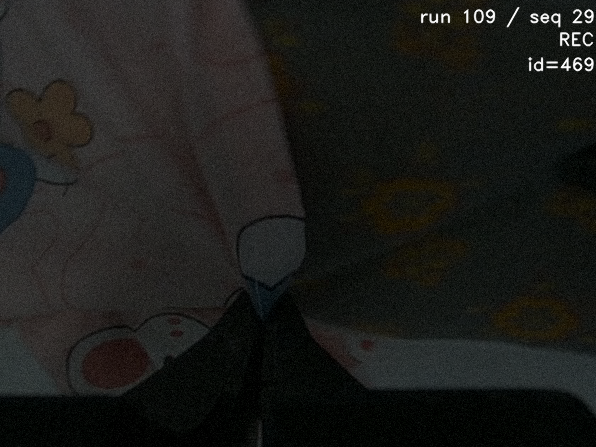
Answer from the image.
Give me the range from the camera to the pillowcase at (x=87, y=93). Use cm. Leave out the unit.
17.6
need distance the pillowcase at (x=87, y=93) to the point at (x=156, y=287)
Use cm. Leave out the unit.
6.7
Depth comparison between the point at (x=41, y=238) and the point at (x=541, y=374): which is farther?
point at (x=541, y=374)
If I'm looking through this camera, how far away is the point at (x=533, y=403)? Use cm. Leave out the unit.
3.4
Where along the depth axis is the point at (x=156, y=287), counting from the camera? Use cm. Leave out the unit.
18.4
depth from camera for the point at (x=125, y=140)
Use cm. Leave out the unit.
17.2
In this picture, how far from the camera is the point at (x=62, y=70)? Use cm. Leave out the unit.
17.9
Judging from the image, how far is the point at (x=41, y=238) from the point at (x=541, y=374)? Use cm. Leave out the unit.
26.7
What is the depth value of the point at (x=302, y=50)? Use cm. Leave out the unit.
16.5
